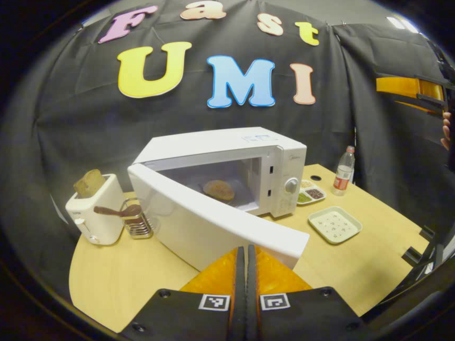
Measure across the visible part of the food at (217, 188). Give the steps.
Physical size ≈ 11.4 cm
Edge pixels: (205, 183), (234, 196)
Size in the image = sqrt((234 - 205)^2 + (196 - 183)^2) = 32 px
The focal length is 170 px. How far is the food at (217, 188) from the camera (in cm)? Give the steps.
Depth = focal length * physical size / size in the image = 170 * 11.4 / 32 = 60.6 cm
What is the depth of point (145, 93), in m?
0.539
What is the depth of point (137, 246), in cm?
38.1
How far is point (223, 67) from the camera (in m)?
0.642
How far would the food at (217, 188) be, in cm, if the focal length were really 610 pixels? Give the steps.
Depth = focal length * physical size / size in the image = 610 * 11.4 / 32 = 217.3 cm
